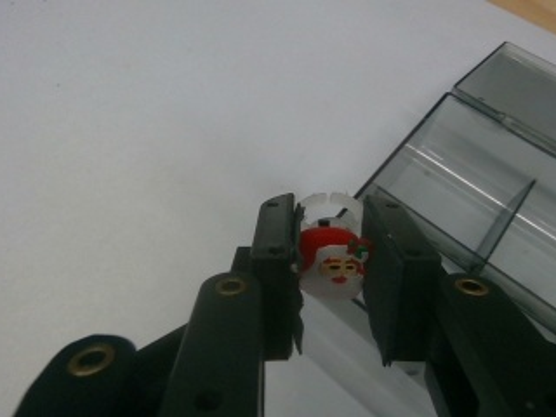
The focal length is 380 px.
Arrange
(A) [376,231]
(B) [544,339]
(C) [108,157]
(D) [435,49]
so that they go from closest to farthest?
(B) [544,339]
(A) [376,231]
(C) [108,157]
(D) [435,49]

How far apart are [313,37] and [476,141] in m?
0.139

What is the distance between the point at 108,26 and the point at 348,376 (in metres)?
0.278

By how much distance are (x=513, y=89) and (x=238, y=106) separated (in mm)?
188

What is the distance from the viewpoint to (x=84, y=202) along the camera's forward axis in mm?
207

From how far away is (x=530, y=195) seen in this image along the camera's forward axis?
0.209m

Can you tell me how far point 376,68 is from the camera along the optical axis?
26.0 cm

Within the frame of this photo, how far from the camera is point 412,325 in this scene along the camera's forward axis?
75 millimetres

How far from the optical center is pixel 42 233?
0.651 feet

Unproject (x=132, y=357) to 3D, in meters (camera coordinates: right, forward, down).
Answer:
(-0.023, 0.060, 0.023)

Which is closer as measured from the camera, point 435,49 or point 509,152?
point 509,152

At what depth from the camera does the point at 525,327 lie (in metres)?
0.059

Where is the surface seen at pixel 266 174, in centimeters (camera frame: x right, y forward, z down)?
(-0.6, 21.8, -1.9)

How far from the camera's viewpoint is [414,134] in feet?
0.593

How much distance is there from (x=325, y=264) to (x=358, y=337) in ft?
0.346

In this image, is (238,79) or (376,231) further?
(238,79)

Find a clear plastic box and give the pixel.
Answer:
(534, 235)

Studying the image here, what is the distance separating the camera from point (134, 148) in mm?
225
